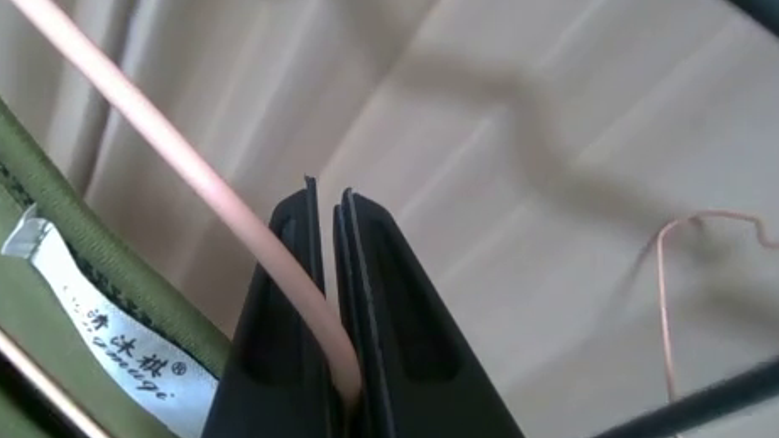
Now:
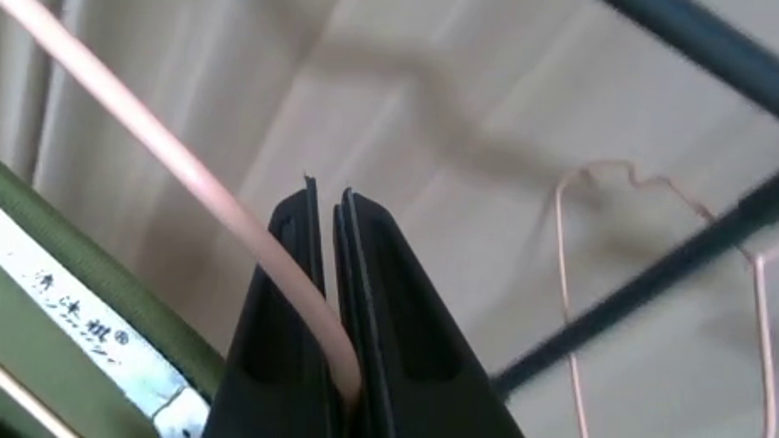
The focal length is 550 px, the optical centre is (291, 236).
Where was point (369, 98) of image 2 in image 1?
[455, 122]
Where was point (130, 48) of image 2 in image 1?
[204, 52]
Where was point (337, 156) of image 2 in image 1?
[412, 181]
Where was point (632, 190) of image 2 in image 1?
[749, 243]
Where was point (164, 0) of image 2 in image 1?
[243, 5]
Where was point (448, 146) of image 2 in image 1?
[538, 179]
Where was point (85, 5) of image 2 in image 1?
[161, 7]
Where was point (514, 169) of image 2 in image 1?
[611, 210]
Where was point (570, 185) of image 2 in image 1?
[675, 232]
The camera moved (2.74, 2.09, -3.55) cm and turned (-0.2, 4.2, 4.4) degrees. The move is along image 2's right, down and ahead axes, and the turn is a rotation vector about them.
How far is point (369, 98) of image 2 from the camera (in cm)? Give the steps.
Match in image 1: (455, 122)
Lens distortion: small
With the camera's turn undone = (455, 122) rotated by (0.2, -4.2, -4.4) degrees = (403, 112)
Shift in x = 403 - 369 = 34 px
Pixels from centre = 403 - 291 = 112 px
Depth = (focal length × move right - pixels from centre × move ahead) / shift = (550 × 2.74 - 112 × (-3.55)) / 34 = (1507 - (-397.6)) / 34 = 1904.6 / 34 = 56.0 cm
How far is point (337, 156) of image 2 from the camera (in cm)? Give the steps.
Match in image 1: (412, 181)
Lens distortion: small
With the camera's turn undone = (412, 181) rotated by (0.2, -4.2, -4.4) degrees = (366, 172)
Shift in x = 366 - 337 = 29 px
Pixels from centre = 366 - 291 = 75 px
Depth = (focal length × move right - pixels from centre × move ahead) / shift = (550 × 2.74 - 75 × (-3.55)) / 29 = (1507 - (-266.25)) / 29 = 1773.25 / 29 = 61.1 cm
